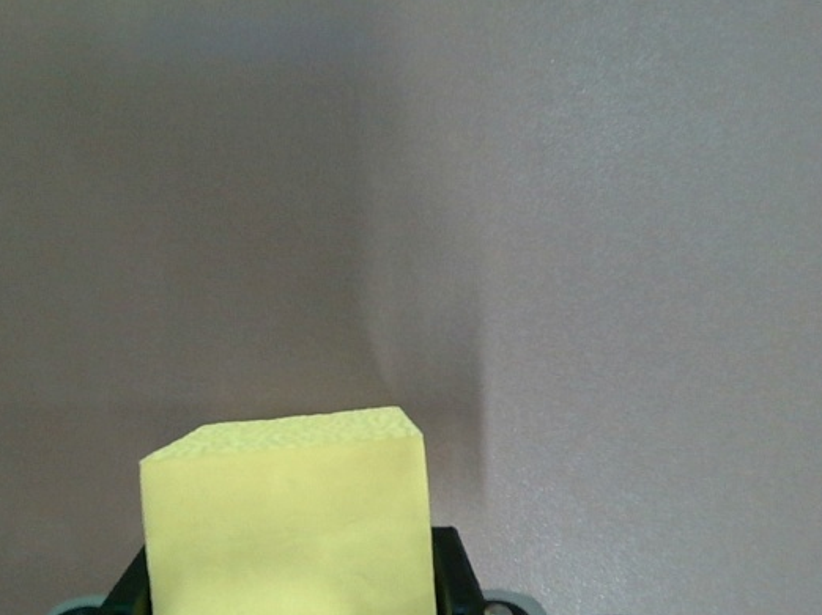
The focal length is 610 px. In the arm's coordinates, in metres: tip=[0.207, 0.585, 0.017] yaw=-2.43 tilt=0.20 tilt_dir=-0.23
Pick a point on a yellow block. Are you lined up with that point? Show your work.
Yellow block: pixel (290, 554)
Where the gripper would land: (305, 549)
Error right in the image ≈ 0.006 m (as if seen from straight overhead; perspective puts the point's pixel left of the landing spot)
Error up in the image ≈ 0.013 m
Image right, in the arm's axes = (cos(yaw), sin(yaw)) = (cos(-2.43), sin(-2.43)) = (-0.757, -0.653)
Image up, in the arm's axes = (-sin(yaw), cos(yaw)) = (0.653, -0.757)
Move = error right × image right + error up × image up = 0.006 × (-0.757, -0.653) + 0.013 × (0.653, -0.757) = (0.004, -0.014) m
New position = tip + move = (0.207, 0.585) + (0.004, -0.014) = (0.211, 0.571) m
Length of the move = √(0.004² + (-0.014)²) = 0.015 m
Lined up (within 0.02 m)? 0.015 < 0.02, so yes
